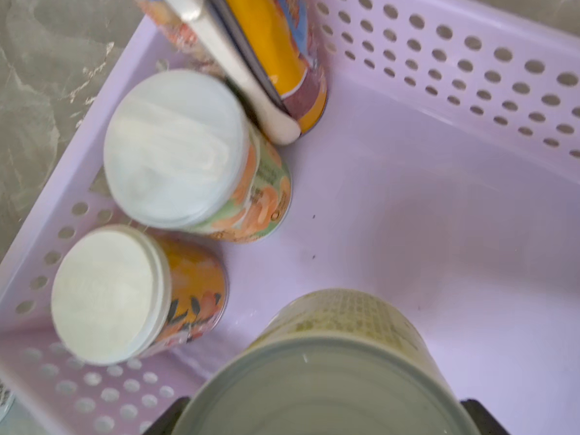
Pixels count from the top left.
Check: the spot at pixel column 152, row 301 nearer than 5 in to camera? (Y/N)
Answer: N
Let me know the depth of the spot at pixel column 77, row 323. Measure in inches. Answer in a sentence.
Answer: The camera is 7.2 in from the spot at pixel column 77, row 323.
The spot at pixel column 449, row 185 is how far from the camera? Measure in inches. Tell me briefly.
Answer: 8.3 in or so.
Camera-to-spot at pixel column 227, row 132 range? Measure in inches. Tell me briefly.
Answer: Looks like 6.4 in.
